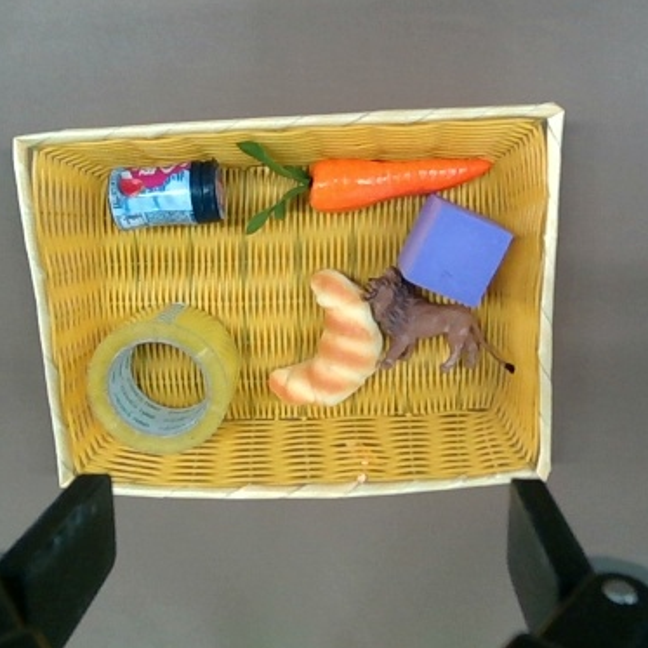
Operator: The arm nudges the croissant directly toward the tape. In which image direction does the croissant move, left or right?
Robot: left
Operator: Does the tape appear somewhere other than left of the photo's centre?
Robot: no
